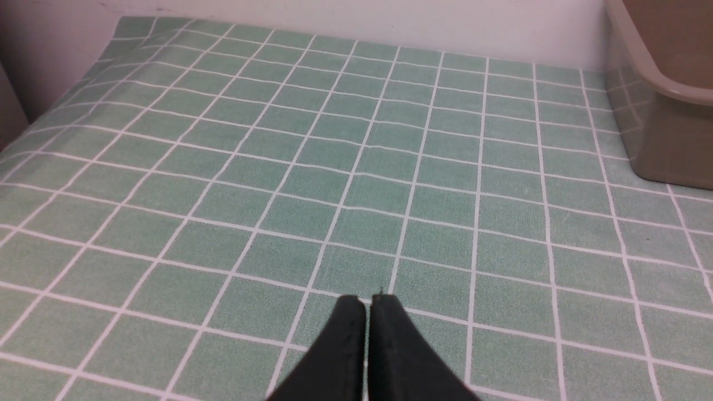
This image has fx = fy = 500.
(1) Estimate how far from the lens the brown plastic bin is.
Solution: 319 millimeters
